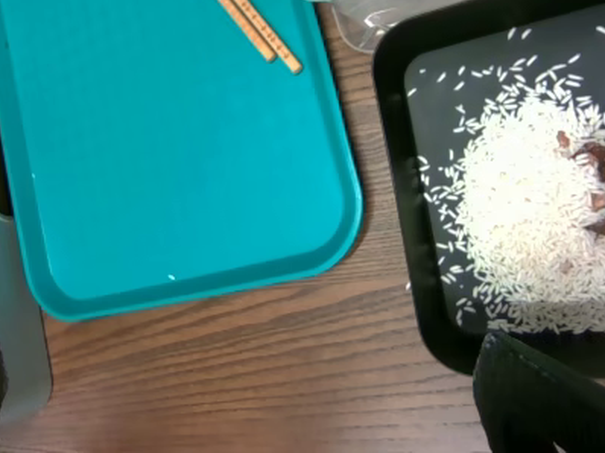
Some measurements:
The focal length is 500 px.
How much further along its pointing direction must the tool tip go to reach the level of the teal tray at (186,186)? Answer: It's 26.2 cm.
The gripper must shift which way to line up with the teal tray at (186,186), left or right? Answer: Confirmed: left.
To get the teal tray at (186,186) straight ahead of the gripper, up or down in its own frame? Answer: Move the gripper down.
